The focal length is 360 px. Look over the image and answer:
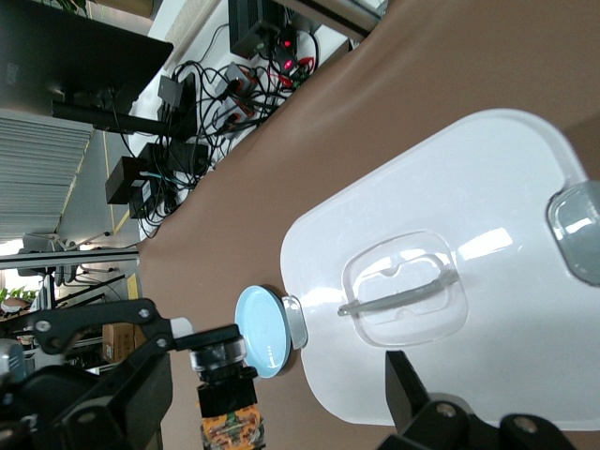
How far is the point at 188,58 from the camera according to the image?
1.031 metres

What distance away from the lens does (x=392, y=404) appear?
137mm

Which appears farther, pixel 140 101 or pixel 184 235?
pixel 140 101

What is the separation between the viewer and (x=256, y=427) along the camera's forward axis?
0.869 ft

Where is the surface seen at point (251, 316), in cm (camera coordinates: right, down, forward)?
(-10.5, 18.8, 75.7)

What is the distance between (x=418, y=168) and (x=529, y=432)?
0.257m

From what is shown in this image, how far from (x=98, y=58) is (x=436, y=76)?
0.745 metres

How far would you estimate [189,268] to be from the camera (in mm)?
1004

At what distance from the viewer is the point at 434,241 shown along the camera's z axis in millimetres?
314

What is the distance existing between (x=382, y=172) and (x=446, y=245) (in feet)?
0.303

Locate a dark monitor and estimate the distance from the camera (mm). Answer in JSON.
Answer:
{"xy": [66, 66], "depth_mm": 806}

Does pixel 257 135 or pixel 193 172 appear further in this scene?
pixel 193 172

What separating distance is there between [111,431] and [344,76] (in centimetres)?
57.5

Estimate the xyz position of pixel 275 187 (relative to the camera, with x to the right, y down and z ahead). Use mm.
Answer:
(-53, -77, 715)

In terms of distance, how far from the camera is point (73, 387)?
242 mm

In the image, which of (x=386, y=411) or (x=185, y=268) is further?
(x=185, y=268)

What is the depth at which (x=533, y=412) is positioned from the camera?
25.0 cm

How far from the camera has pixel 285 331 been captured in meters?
0.671
